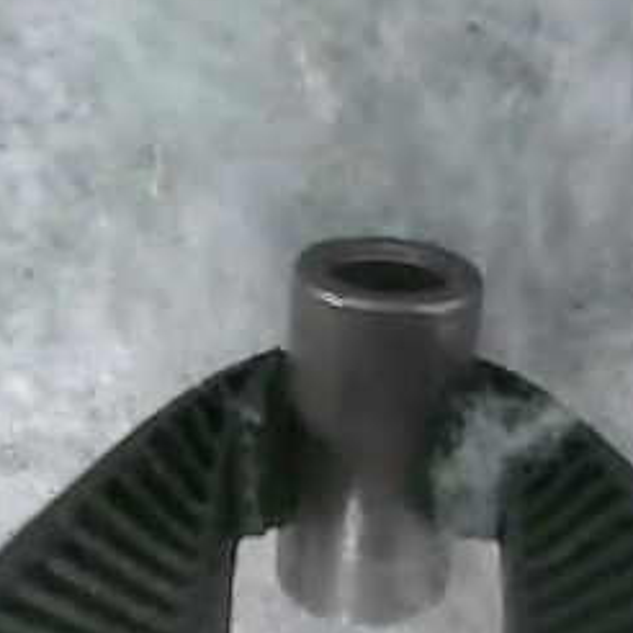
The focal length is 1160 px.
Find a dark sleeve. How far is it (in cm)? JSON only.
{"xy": [382, 335], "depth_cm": 10.7}
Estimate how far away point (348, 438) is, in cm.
11.1
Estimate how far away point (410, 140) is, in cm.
12.5
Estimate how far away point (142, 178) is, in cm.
12.8
